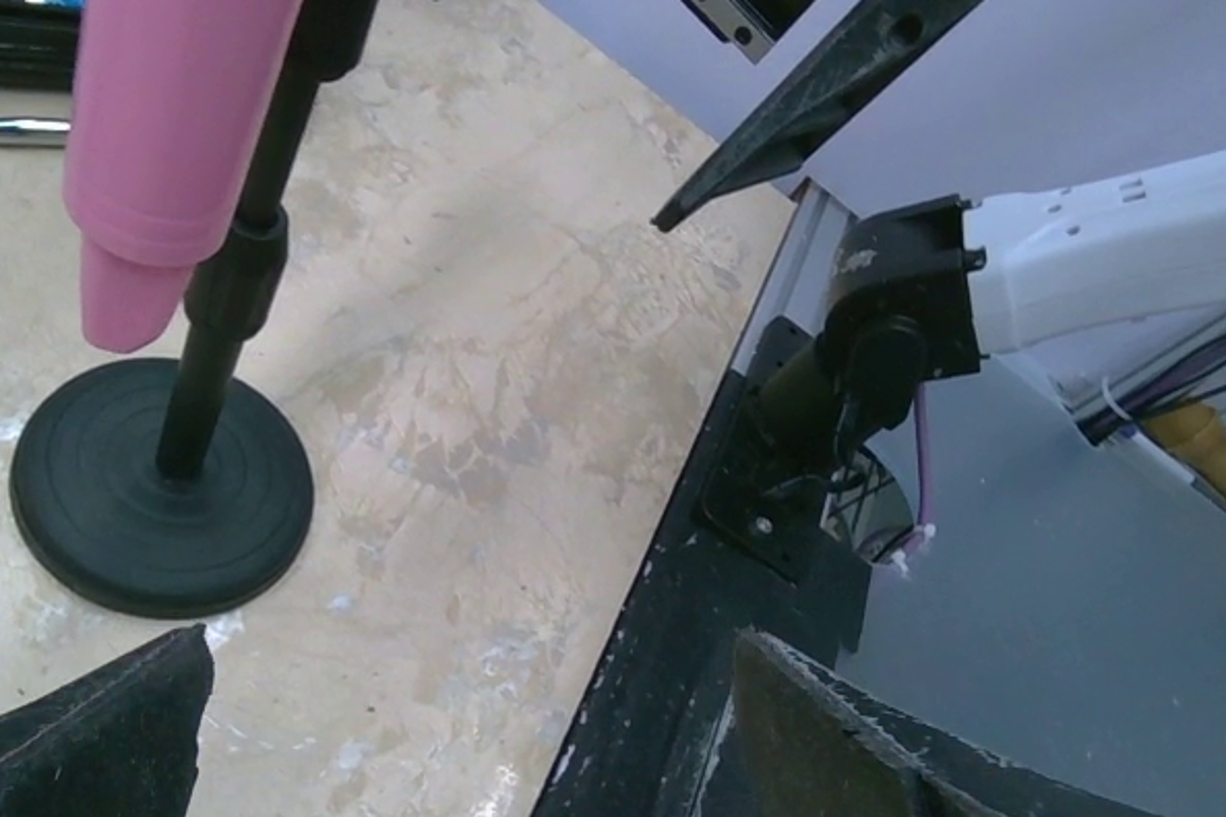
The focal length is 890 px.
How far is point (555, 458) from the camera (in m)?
0.449
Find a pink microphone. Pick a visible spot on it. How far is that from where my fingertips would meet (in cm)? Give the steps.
Where the fingertips would meet: pixel (470, 650), depth ~ 14.8 cm
Pink microphone: pixel (178, 56), depth ~ 14.3 cm
Ahead = object depth - fingertip depth = 14.3 - 14.8 = -0.5 cm
Right of the fingertips ~ -4.7 cm
Down from the fingertips ~ -9.7 cm
Straight-line distance = sqrt(ahead**2 + right**2 + down**2) = sqrt((-0.5)**2 + (-4.7)**2 + (-9.7)**2) = 10.8 cm
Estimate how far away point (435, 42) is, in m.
0.587
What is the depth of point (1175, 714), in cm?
57.1
